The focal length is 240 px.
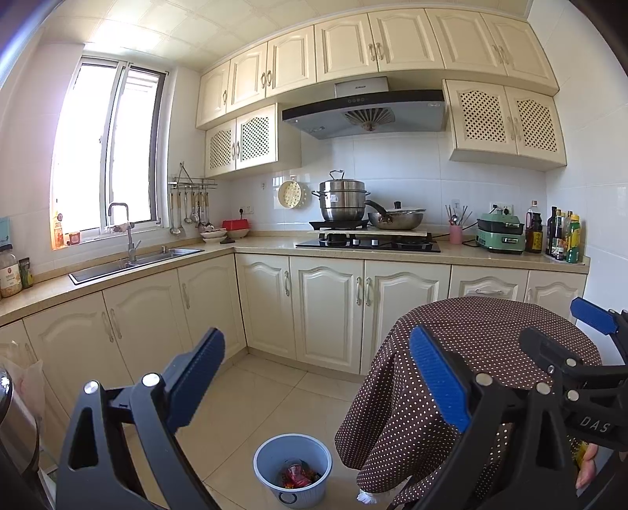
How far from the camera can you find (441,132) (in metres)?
1.263

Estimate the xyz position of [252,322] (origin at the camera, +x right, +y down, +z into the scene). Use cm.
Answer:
(-42.1, 39.8, 152.1)

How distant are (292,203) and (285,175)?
0.241 meters

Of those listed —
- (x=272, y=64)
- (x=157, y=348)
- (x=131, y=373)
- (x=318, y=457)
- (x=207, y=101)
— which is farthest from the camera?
(x=207, y=101)

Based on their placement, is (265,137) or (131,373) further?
(265,137)

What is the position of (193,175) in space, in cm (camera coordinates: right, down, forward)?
(-99.6, -70.5, 169.1)

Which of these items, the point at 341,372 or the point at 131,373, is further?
the point at 341,372

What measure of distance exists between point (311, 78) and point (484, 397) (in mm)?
1576

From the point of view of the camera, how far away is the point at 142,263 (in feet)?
3.466

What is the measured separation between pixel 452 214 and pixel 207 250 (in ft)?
5.055

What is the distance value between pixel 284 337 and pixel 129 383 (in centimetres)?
95.2

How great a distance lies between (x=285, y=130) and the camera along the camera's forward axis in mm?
1532

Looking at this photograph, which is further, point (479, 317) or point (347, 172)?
point (347, 172)

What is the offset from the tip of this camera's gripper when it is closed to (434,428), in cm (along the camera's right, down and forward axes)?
(19.0, 23.1, 15.3)

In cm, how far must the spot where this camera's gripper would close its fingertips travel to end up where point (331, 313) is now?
114.2

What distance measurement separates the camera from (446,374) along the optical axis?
0.263ft

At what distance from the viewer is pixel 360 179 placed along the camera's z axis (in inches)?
62.16

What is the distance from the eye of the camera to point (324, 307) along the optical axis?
4.124 ft

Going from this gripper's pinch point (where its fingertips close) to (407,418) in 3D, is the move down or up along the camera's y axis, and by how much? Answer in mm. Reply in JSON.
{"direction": "down", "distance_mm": 235}

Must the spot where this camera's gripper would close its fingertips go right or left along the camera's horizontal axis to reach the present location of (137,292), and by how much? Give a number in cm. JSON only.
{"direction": "left", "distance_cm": 80.5}

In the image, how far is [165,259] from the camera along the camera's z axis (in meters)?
1.148

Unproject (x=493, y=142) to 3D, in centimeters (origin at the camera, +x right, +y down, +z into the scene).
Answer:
(93.8, -63.2, 90.3)

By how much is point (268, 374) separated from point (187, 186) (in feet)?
4.941

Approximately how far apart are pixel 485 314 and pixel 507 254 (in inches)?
23.71

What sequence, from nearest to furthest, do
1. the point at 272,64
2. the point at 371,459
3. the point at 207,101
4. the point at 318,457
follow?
1. the point at 371,459
2. the point at 318,457
3. the point at 272,64
4. the point at 207,101

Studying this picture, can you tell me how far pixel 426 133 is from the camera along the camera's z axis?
1.314 metres

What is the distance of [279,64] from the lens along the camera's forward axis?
1.200 metres
